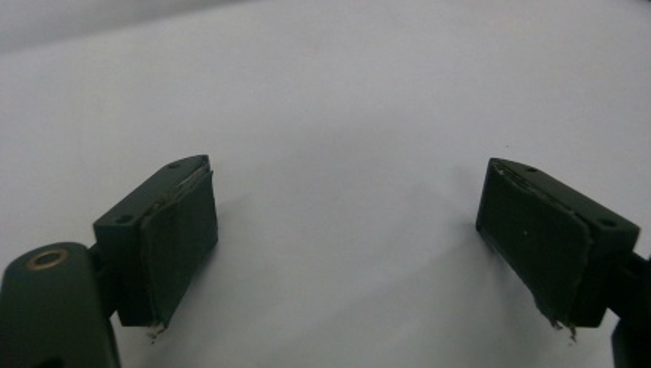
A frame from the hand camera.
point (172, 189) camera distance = 75 mm.
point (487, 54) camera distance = 157 mm.
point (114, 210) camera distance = 67 mm.
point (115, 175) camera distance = 115 mm.
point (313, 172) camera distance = 118 mm.
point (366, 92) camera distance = 141 mm.
